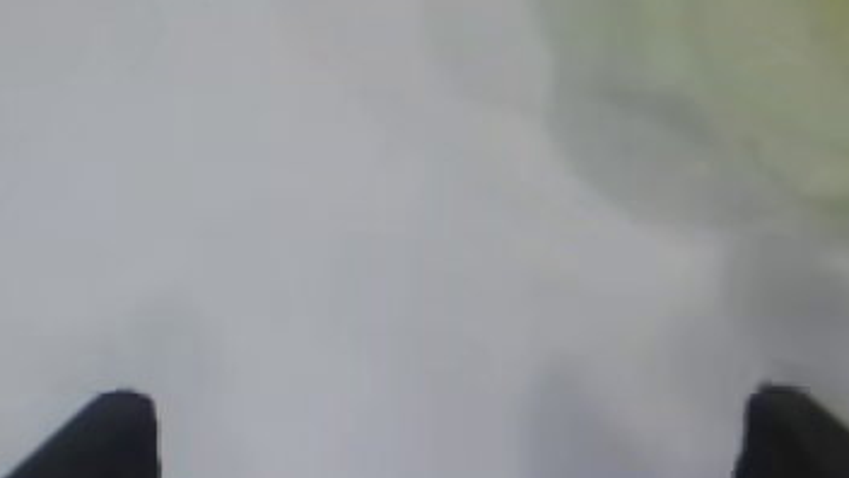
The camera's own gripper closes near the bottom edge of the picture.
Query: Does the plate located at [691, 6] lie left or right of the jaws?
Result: Easy: right.
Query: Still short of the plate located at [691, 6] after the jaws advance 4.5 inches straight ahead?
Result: yes
